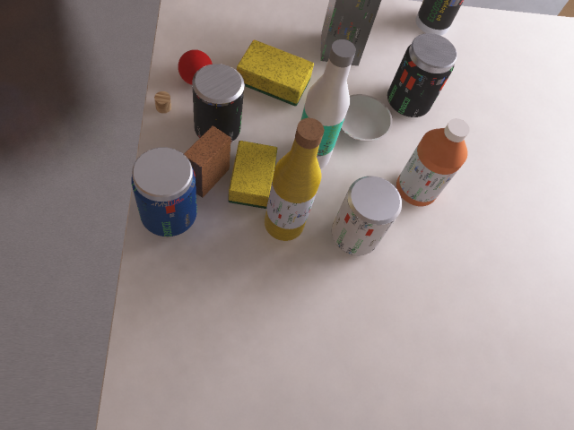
Query: What's the z-distance of pixel (204, 113) from the camera?
Result: 75.1 cm
Query: What's the z-distance of the sponge at (252, 174) from the camera?
Result: 76.4 cm
Query: What's the z-distance of the bottle at (433, 163) from the camera?
Result: 72.1 cm
Query: What's the z-distance of the box at (209, 159) from the camera?
Result: 70.8 cm
